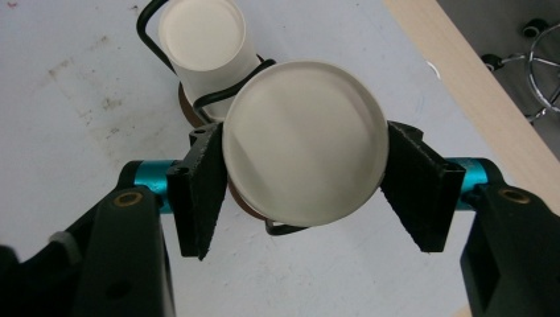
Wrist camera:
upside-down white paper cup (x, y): (x=304, y=141)
